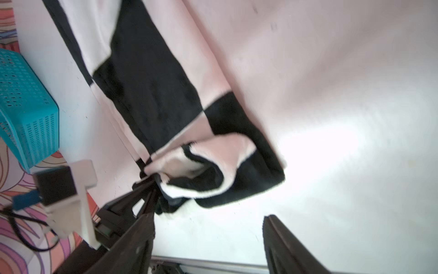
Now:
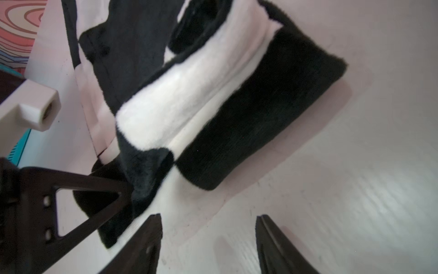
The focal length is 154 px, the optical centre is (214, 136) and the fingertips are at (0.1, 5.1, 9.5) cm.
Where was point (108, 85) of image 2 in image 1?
[131, 120]
